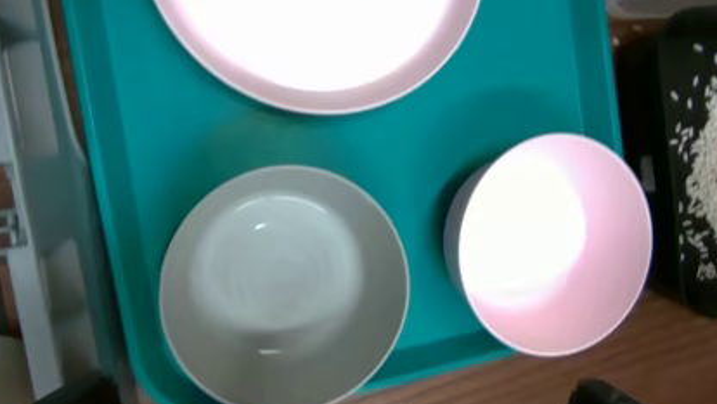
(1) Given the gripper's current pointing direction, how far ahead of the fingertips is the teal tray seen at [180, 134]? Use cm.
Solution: 21.2 cm
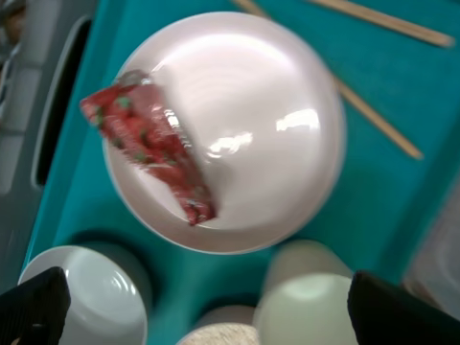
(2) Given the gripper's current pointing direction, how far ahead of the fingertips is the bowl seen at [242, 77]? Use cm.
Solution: 17.9 cm
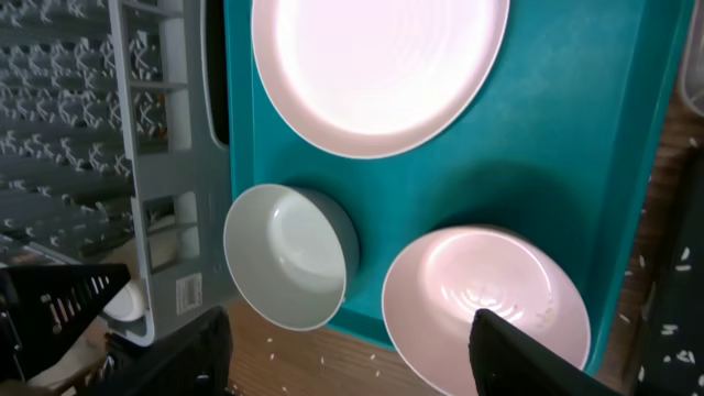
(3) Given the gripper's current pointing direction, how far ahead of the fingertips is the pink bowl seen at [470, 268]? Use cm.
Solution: 13.9 cm
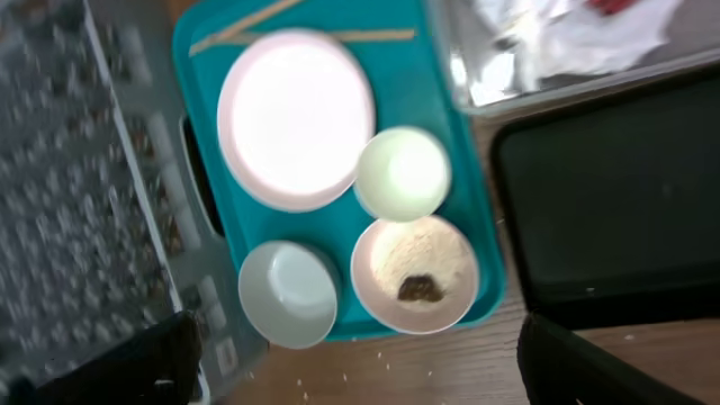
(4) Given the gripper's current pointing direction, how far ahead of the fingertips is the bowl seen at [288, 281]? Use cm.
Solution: 28.6 cm
